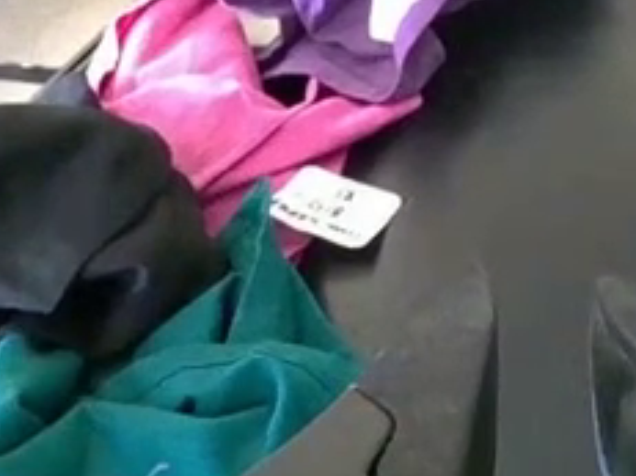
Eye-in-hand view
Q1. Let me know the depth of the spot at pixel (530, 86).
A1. Approximately 384 mm.

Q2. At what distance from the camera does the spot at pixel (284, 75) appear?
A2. Approximately 447 mm.

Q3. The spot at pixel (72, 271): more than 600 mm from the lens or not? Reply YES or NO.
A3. NO.

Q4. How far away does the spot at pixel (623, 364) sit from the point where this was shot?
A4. Approximately 82 mm.

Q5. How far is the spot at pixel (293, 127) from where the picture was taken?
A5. Approximately 397 mm.

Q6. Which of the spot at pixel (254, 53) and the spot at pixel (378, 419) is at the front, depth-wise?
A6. The spot at pixel (378, 419).

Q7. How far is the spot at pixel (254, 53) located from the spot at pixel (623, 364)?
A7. Approximately 410 mm.

